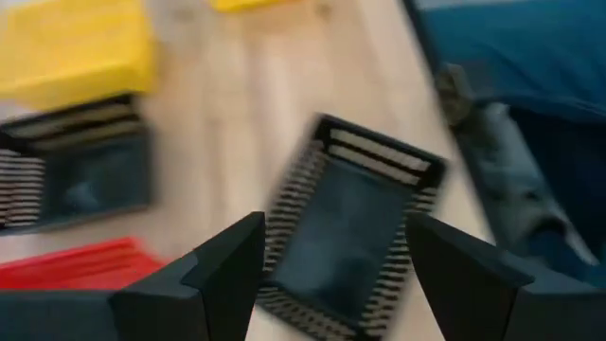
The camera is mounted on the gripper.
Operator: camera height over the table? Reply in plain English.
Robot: The lens's height over the table is 27.2 cm.
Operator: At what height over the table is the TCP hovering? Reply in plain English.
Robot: The fingertips are 16.2 cm off the table.
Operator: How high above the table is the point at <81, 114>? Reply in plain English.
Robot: Measured up from the table, the point at <81, 114> is at 4.1 cm.
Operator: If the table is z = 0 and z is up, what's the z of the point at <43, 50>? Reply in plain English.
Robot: The point at <43, 50> is 3.0 cm above the table.
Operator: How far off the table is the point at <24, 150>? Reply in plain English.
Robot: Measured up from the table, the point at <24, 150> is at 2.0 cm.
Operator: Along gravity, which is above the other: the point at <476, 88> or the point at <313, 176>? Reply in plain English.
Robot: The one that's higher is the point at <476, 88>.
